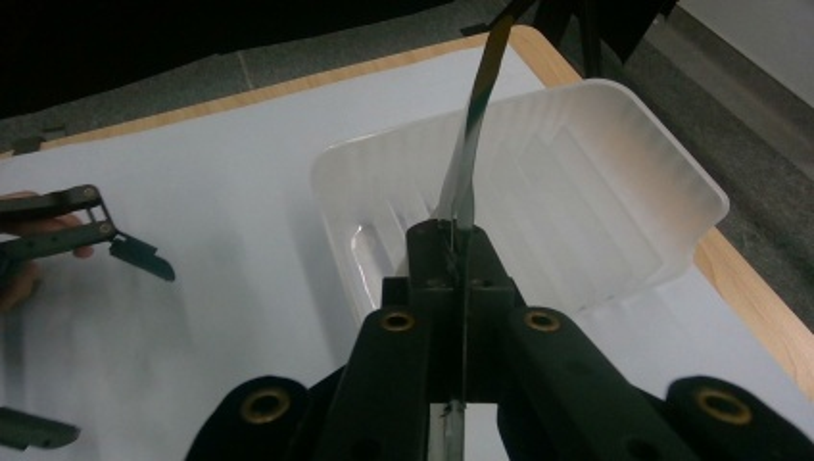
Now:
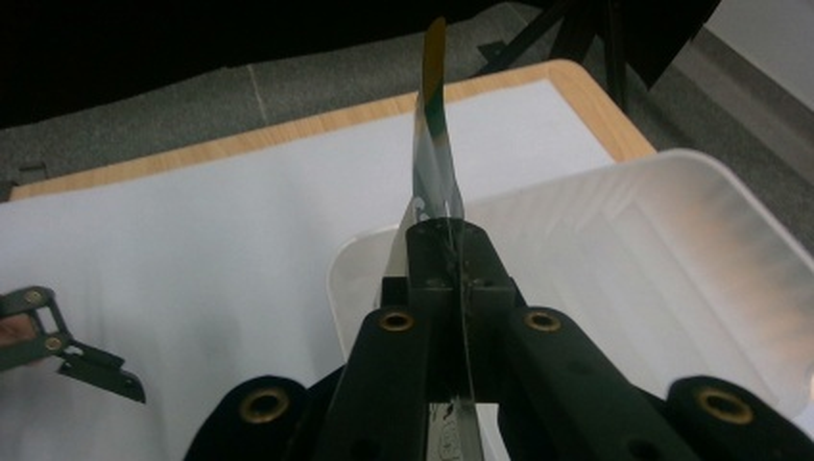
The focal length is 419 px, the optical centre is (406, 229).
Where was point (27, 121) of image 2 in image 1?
[25, 110]
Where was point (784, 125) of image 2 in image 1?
[751, 97]
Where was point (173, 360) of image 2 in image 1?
[189, 267]
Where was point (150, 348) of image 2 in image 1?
[169, 259]
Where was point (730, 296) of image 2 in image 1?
[640, 197]
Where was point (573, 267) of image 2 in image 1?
[516, 182]
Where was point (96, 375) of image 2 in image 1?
[134, 256]
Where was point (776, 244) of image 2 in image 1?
[667, 147]
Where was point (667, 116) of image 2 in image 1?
[642, 91]
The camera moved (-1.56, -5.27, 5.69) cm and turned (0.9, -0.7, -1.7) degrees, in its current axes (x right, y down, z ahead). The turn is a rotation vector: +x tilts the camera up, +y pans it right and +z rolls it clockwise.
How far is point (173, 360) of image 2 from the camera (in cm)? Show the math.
Same point in image 1: (189, 267)
Lens distortion: small
With the camera's turn undone = (189, 267) rotated by (-0.9, 0.7, 1.7) degrees = (194, 267)
Shift in y = 267 - 360 = -93 px
Pixels from centre = 267 - 229 = 38 px
Depth = (focal length * move down - pixels from centre * move ahead) / shift = (419 * (-5.27) - 38 * 5.69) / (-93) = (-2208.13 - 216.22) / (-93) = -2424.35 / (-93) = 26.1 cm
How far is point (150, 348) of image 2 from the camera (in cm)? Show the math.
Same point in image 1: (169, 259)
Lens distortion: small
With the camera's turn undone = (169, 259) rotated by (-0.9, 0.7, 1.7) degrees = (175, 258)
Shift in y = 258 - 348 = -90 px
Pixels from centre = 258 - 229 = 29 px
Depth = (focal length * move down - pixels from centre * move ahead) / shift = (419 * (-5.27) - 29 * 5.69) / (-90) = (-2208.13 - 165.01) / (-90) = -2373.14 / (-90) = 26.4 cm
